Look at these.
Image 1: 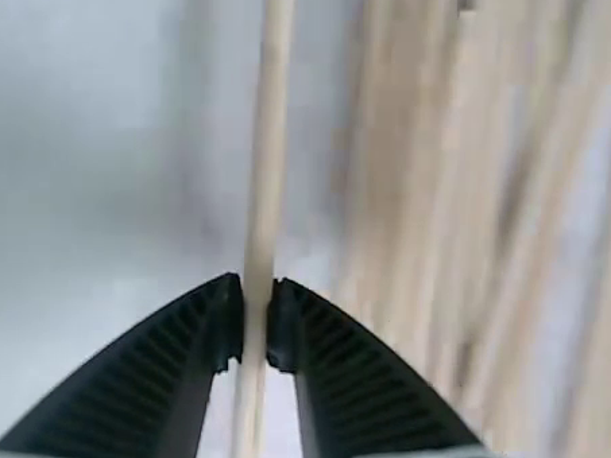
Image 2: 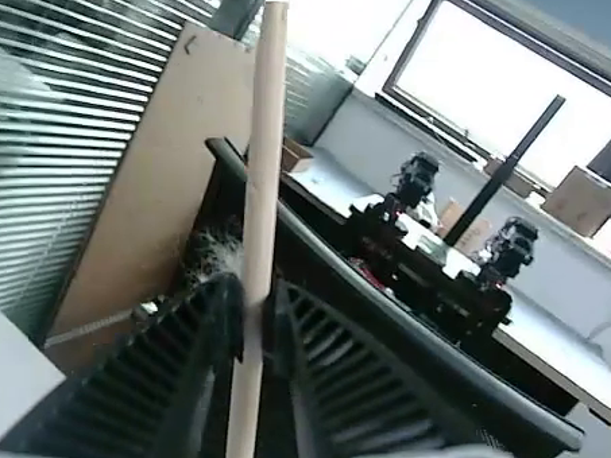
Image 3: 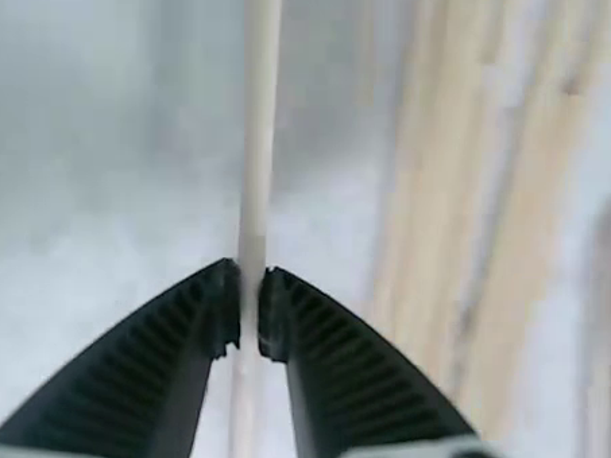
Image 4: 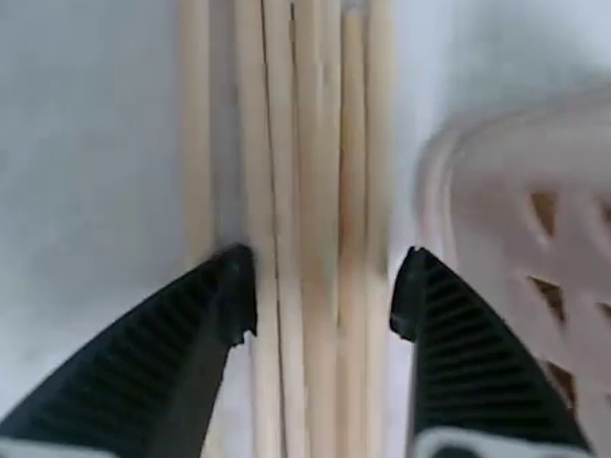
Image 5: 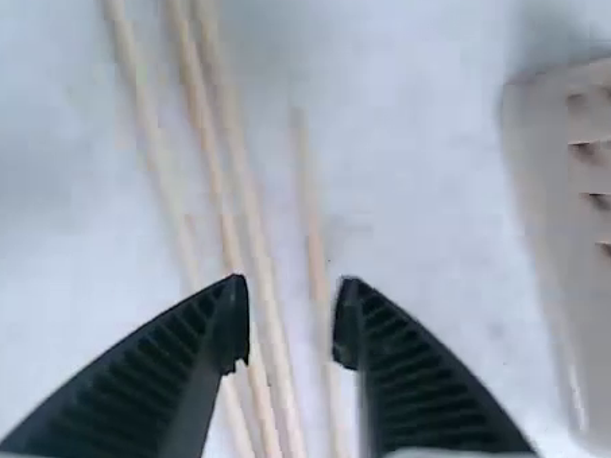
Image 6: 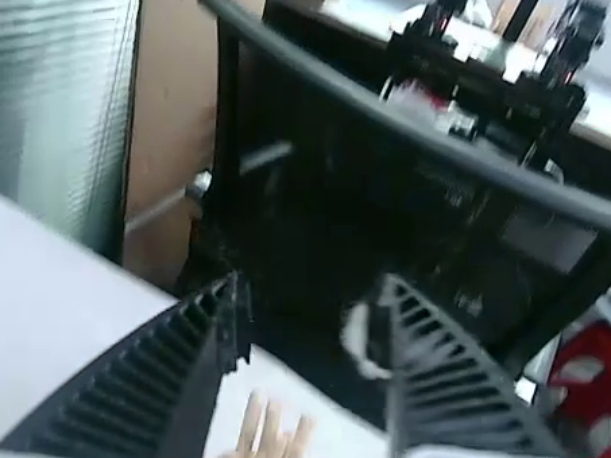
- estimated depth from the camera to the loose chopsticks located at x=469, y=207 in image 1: 15.2 centimetres
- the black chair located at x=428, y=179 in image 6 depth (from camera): 53.9 centimetres
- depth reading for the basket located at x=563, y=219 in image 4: 12.5 centimetres
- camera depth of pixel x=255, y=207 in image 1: 13.8 centimetres
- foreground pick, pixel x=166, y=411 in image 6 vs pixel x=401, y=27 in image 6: pixel x=166, y=411 in image 6
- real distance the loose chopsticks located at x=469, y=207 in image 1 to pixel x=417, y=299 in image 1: 2.6 centimetres
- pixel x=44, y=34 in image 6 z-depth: 94.6 centimetres
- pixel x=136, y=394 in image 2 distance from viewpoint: 9.6 centimetres
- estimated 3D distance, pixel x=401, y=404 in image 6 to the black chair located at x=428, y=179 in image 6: 46.0 centimetres
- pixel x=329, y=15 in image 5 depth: 21.6 centimetres
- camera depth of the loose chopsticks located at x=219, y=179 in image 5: 20.5 centimetres
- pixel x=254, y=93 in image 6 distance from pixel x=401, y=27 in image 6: 70.7 centimetres
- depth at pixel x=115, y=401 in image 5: 9.4 centimetres
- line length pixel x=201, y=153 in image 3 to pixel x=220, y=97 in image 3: 1.4 centimetres
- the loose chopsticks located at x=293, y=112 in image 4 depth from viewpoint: 13.9 centimetres
